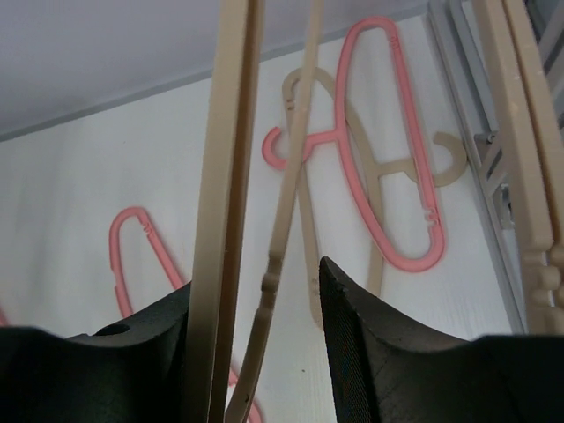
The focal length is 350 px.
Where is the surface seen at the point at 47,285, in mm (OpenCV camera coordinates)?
(-408, 124, 593)

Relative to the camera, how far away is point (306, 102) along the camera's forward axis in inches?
21.38

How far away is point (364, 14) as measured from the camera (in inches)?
22.36

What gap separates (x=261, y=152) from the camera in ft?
1.793

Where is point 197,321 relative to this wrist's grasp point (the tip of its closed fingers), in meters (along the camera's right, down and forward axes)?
(-0.016, 0.005, -0.066)

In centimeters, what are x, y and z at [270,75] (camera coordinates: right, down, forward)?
(-2.0, -24.0, 59.3)

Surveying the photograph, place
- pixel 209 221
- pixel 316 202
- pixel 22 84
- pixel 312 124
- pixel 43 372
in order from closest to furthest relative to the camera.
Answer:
pixel 43 372
pixel 209 221
pixel 316 202
pixel 312 124
pixel 22 84

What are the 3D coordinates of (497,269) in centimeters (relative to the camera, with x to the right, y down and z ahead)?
(24.7, 6.3, 39.2)

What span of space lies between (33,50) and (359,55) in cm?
56.1

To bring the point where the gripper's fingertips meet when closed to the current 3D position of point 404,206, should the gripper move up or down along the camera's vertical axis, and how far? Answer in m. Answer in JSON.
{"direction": "up", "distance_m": 0.030}

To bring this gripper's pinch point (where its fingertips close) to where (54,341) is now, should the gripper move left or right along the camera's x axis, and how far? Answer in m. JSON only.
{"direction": "left", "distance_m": 0.019}

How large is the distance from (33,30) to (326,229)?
57.6 cm

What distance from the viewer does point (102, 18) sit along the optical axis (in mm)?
546

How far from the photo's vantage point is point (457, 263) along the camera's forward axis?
410 mm

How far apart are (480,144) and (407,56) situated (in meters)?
0.201

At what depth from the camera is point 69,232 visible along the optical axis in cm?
61.8

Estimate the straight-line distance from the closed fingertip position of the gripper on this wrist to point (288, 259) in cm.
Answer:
32.9

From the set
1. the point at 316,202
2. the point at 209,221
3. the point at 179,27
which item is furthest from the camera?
the point at 179,27

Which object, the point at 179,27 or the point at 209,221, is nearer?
the point at 209,221

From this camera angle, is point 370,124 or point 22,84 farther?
point 22,84

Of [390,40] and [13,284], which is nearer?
[390,40]

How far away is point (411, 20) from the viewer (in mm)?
540

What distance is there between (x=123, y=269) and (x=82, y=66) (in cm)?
38.8

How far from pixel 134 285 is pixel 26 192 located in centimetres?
35.7

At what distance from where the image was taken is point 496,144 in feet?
1.116

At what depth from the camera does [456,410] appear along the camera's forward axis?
0.036m

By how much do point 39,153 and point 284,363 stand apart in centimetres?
66.6
